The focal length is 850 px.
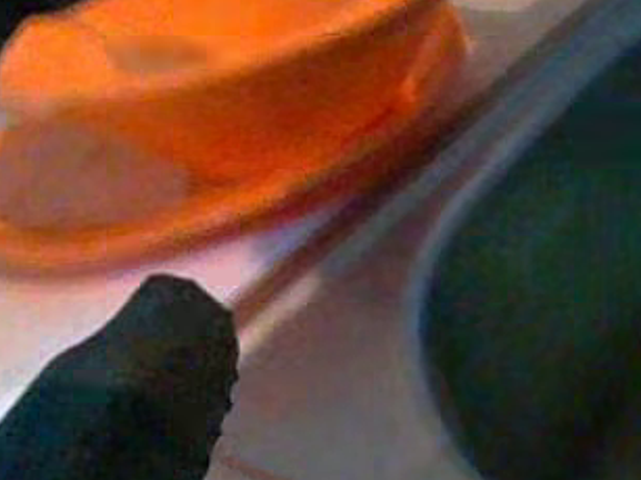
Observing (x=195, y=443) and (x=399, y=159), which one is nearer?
(x=195, y=443)

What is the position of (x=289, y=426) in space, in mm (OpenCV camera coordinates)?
(-8, 48, 213)

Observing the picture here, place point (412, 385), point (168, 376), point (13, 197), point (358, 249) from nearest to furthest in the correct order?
point (168, 376) → point (412, 385) → point (358, 249) → point (13, 197)

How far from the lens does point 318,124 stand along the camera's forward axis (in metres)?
0.289

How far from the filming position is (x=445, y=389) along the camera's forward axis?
0.224m

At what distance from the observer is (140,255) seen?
1.046ft

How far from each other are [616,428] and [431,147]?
0.484ft

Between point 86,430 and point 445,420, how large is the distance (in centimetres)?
14.6

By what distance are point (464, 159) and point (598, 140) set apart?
0.223 feet

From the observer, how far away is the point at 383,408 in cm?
20.7

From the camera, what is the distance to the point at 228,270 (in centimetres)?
28.9

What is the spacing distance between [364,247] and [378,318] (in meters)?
0.038

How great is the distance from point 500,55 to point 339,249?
13.8 cm

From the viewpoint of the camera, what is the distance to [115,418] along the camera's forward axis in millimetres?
74

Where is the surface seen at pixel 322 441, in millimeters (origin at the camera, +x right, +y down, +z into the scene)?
(0, 49, 204)

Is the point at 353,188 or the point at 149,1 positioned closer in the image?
the point at 353,188

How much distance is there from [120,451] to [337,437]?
0.446 ft

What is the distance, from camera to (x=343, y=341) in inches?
9.29

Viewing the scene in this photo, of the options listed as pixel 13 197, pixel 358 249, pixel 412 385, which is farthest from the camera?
pixel 13 197

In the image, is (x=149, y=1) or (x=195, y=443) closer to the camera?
(x=195, y=443)

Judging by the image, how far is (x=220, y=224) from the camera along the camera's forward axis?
12.29 inches

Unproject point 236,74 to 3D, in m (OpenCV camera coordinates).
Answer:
(-0.023, -0.047, 0.242)

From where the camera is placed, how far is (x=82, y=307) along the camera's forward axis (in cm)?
31.2
